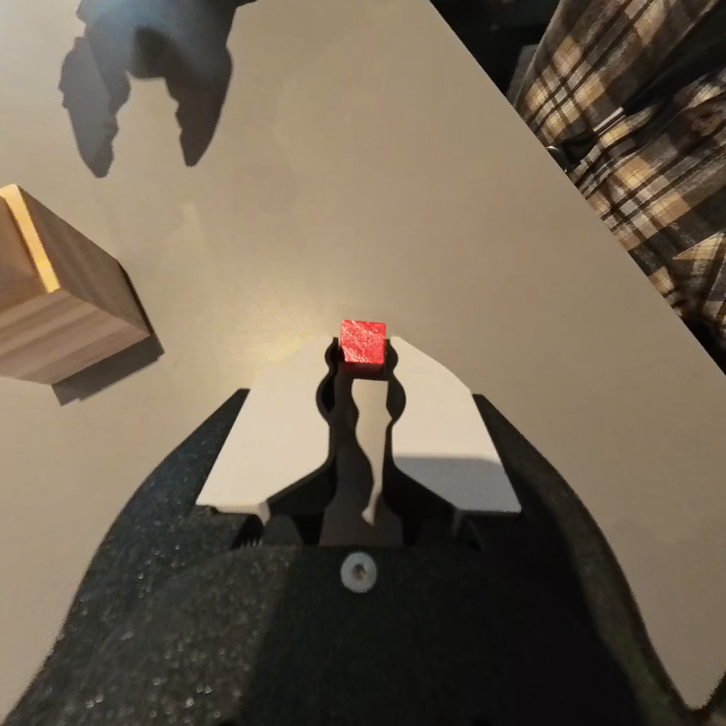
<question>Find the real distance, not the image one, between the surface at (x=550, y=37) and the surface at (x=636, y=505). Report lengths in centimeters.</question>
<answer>roughly 32.5 centimeters</answer>
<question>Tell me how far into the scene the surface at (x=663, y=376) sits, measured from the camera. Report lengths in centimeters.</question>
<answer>roughly 15.9 centimeters</answer>
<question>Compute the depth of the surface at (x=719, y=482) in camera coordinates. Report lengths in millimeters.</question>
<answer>roughly 147 millimeters</answer>
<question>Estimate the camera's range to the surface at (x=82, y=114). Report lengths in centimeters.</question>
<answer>roughly 18.6 centimeters</answer>
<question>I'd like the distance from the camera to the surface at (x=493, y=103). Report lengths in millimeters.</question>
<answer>roughly 201 millimeters</answer>
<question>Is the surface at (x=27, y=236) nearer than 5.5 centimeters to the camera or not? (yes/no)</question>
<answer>no</answer>
